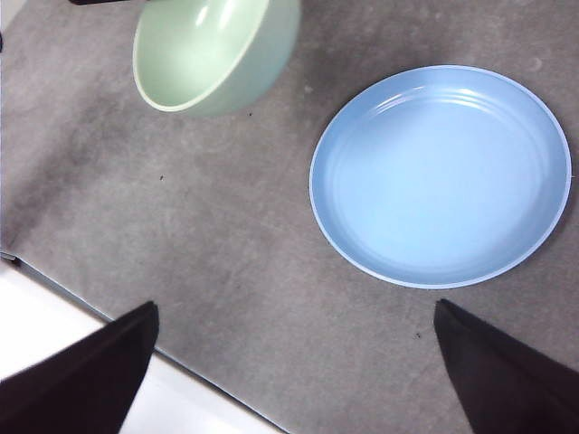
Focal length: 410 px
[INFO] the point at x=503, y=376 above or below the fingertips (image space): below
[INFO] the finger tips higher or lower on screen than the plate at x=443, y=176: lower
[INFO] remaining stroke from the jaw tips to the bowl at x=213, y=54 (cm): 25.1
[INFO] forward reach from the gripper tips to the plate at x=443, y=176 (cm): 23.1
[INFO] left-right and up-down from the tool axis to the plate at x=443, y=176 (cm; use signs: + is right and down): 12.4, 2.2
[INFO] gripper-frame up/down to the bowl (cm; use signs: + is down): -7.4
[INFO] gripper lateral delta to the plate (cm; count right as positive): 12.4
